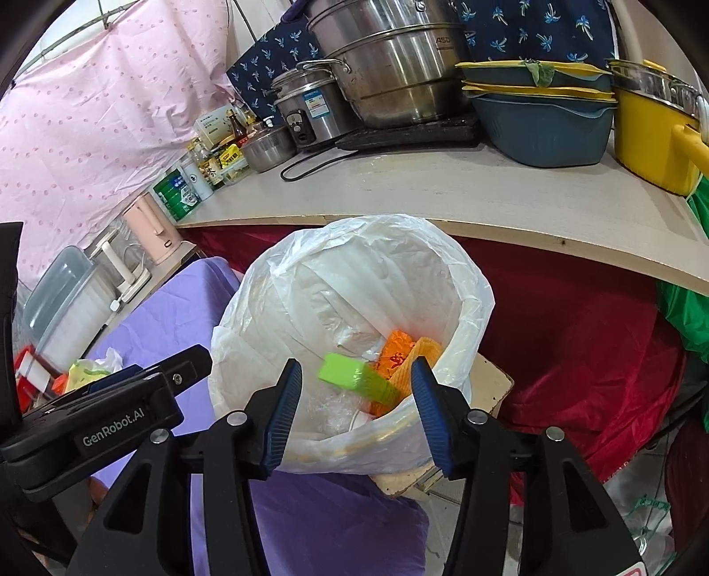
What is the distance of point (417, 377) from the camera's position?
111mm

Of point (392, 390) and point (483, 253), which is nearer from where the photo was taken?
point (483, 253)

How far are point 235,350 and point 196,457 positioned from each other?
0.708 feet

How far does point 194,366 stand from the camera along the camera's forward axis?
0.413ft

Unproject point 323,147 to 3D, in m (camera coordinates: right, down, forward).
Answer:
(-0.091, -0.413, 0.671)

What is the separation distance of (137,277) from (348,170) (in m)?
0.775

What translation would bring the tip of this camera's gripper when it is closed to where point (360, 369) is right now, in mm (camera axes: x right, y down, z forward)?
(3, 31, 125)

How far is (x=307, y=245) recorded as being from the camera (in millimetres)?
311

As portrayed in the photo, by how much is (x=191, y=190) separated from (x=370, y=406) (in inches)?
40.84

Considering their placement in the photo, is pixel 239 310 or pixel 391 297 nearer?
pixel 239 310

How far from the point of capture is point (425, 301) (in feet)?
1.014

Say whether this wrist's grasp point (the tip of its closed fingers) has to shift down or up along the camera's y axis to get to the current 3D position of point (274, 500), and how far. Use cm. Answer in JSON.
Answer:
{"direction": "down", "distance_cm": 13.5}

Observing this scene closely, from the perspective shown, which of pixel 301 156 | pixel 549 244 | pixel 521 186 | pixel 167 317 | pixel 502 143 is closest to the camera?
pixel 549 244

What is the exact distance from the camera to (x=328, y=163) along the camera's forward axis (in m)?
0.515

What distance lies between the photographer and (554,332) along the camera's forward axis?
350 mm

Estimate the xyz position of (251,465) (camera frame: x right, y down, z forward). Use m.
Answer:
(-0.029, 0.047, 0.062)

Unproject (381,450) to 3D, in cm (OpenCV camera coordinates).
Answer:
(1.5, 9.0, 14.4)

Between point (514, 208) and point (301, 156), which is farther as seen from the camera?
point (301, 156)

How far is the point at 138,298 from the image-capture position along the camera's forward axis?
0.653 m

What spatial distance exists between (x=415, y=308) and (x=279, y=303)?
0.542 ft

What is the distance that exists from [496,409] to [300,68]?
86.5 centimetres

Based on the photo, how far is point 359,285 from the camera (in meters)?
0.343

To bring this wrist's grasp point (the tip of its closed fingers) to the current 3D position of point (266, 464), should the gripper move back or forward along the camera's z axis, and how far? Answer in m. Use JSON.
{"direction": "back", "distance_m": 0.065}

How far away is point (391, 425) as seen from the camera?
0.466 ft

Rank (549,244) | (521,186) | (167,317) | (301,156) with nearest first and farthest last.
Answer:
1. (549,244)
2. (521,186)
3. (167,317)
4. (301,156)

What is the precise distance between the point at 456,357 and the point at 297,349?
0.791ft

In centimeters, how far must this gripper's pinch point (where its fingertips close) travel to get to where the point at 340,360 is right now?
14.0
